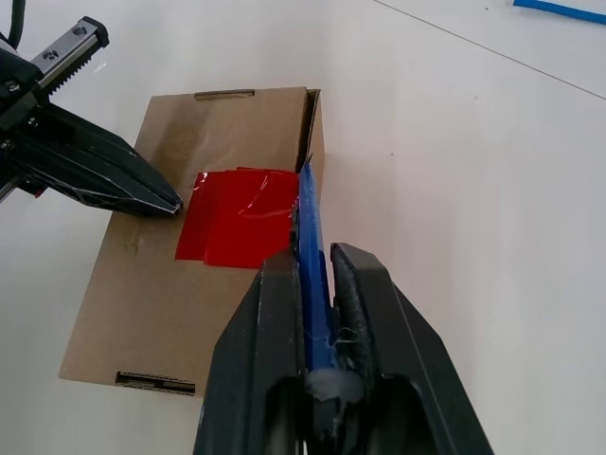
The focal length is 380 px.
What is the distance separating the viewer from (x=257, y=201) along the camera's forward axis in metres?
0.15

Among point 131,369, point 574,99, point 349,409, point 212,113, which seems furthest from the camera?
point 574,99

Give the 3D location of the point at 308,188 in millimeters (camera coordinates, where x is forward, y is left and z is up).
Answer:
(119, -3, 13)

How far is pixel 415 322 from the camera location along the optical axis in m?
0.07

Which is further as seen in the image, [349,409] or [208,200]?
[208,200]

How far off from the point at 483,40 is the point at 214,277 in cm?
26.4

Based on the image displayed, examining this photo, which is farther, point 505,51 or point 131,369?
point 505,51

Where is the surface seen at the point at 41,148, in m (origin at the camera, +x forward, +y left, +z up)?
(0.151, 0.106, 0.033)

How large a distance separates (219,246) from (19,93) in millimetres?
102

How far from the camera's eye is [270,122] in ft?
0.55

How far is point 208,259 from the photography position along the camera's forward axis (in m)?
0.14

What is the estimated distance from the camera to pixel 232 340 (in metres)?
0.06

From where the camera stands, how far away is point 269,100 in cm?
17.5

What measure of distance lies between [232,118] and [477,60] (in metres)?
0.19

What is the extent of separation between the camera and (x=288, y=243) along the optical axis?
140 mm

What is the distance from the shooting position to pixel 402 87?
0.26 meters

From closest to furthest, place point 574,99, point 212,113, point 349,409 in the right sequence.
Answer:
point 349,409 < point 212,113 < point 574,99

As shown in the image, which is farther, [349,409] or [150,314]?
[150,314]

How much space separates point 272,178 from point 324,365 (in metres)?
0.10

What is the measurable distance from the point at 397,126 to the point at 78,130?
187mm

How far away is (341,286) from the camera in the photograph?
0.08 metres

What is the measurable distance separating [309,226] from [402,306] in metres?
0.04

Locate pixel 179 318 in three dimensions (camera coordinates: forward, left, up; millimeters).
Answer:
(137, 44, -33)
